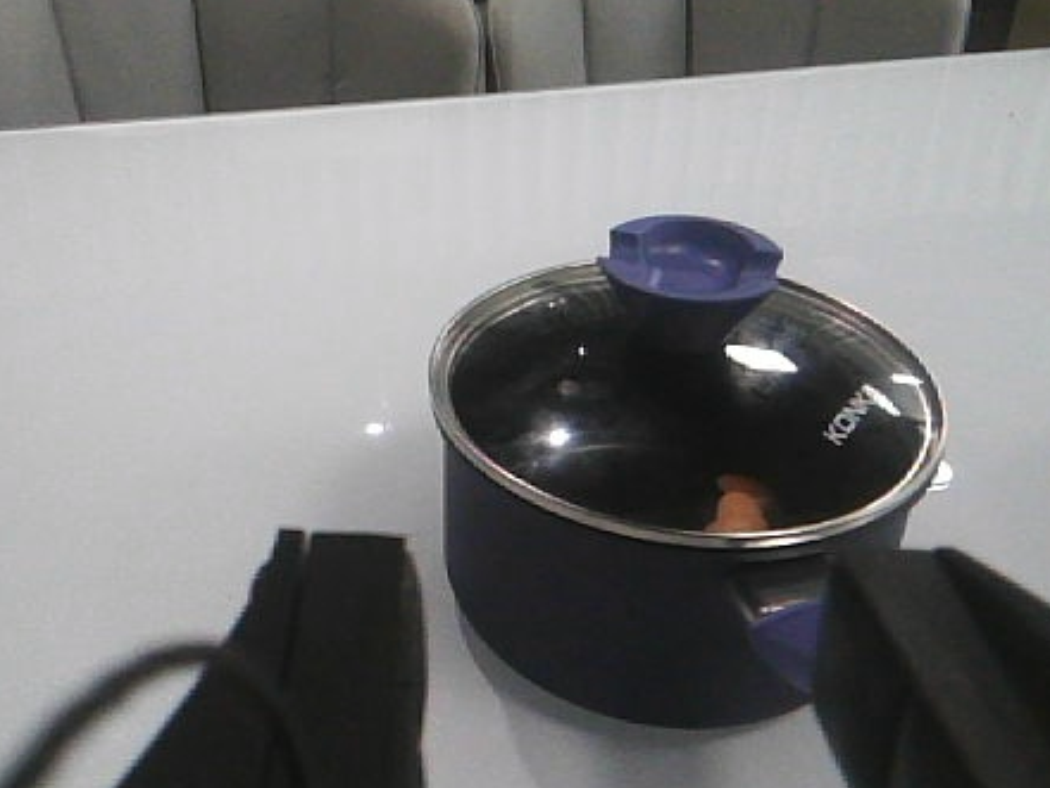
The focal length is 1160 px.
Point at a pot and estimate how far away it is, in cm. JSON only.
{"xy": [608, 558], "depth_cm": 33.7}
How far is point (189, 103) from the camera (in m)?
1.151
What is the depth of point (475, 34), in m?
1.074
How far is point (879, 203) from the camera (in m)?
0.740
